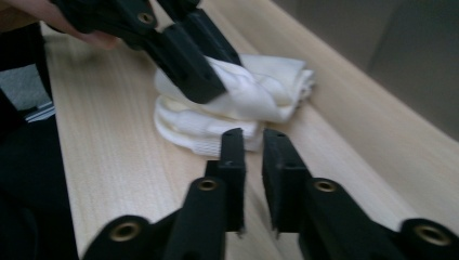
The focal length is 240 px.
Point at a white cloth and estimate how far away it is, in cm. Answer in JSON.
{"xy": [269, 86], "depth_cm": 11.5}
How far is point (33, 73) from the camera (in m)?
1.00
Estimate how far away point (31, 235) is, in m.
0.19
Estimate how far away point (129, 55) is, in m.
0.20
